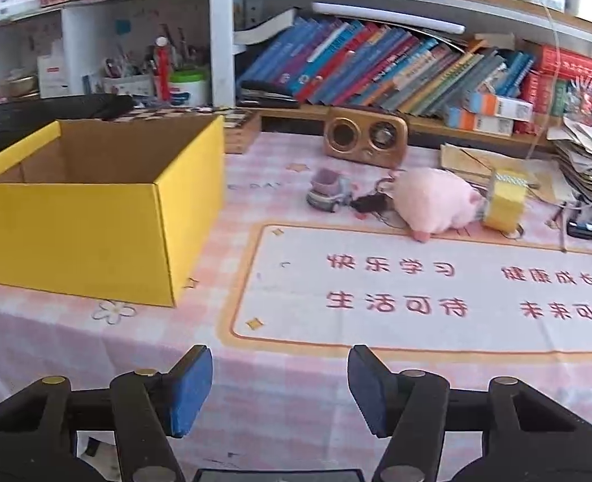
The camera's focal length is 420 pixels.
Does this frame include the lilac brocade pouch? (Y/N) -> N
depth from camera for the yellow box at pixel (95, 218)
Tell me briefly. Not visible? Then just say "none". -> 0.316 m.
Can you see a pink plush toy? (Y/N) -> Y
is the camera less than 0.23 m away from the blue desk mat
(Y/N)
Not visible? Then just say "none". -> none
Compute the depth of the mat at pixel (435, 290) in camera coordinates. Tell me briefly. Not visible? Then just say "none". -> Approximately 0.403 m.
